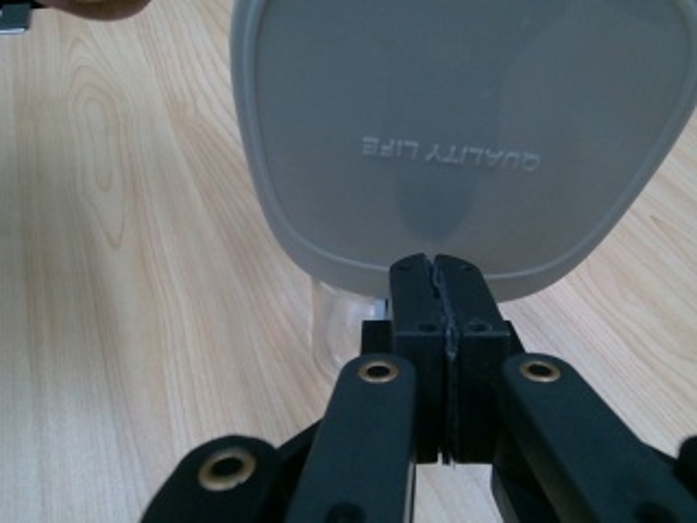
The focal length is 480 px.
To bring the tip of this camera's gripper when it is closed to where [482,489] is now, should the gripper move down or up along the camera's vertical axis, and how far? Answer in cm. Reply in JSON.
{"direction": "down", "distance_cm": 8.3}

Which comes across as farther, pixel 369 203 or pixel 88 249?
pixel 88 249

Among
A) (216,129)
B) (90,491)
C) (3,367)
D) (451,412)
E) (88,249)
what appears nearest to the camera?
(451,412)

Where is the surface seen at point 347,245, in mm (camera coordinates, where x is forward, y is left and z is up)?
(118, 0, 4)

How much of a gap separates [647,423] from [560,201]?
15.4 cm

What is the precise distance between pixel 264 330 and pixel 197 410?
0.04m

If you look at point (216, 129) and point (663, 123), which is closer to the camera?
point (663, 123)

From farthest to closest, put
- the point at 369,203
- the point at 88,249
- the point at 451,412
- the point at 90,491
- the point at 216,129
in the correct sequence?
1. the point at 216,129
2. the point at 88,249
3. the point at 90,491
4. the point at 369,203
5. the point at 451,412

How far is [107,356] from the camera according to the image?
0.22 m

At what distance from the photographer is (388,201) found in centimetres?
10.4

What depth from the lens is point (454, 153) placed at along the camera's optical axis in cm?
9.2

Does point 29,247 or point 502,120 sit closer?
point 502,120

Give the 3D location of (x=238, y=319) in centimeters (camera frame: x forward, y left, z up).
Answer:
(23.2, 5.2, -2.7)

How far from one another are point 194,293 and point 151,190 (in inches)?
3.34

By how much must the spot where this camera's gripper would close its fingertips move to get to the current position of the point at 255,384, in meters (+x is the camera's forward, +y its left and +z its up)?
(0.099, 0.059, -0.047)

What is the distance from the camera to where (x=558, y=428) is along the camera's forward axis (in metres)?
0.06

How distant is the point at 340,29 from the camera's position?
7.9 centimetres

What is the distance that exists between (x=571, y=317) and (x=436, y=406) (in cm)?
18.3

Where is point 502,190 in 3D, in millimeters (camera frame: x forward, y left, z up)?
(98, -33, 15)

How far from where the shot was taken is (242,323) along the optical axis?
0.756ft

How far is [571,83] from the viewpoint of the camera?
82 mm

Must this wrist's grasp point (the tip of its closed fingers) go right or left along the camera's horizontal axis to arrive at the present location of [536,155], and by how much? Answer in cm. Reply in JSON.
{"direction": "right", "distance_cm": 1.8}

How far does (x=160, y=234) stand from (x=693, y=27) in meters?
0.25

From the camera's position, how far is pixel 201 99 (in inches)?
13.96

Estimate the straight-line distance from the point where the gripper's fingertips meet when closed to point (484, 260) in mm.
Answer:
19

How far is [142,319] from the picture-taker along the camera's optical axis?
232 millimetres

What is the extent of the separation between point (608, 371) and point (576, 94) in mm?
174
